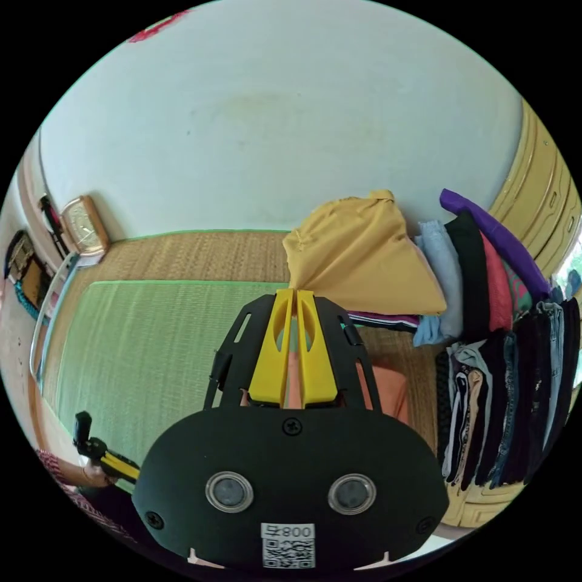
Measured in 3D, the distance from point [387, 374] to point [279, 415] is 15.3 in.
The depth of point [313, 418] is 1.8 in.
In camera coordinates, point [387, 374] has a depth of 12.9 in.
The distance from the camera to point [279, 415] is 1.9 in.
